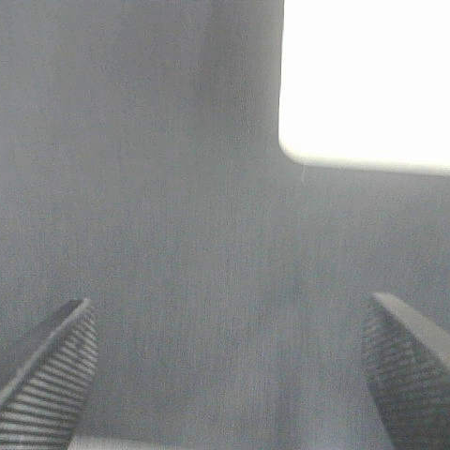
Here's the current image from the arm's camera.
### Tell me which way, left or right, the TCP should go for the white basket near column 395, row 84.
Hmm, right.

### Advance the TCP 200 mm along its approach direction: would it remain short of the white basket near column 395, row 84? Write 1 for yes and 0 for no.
1

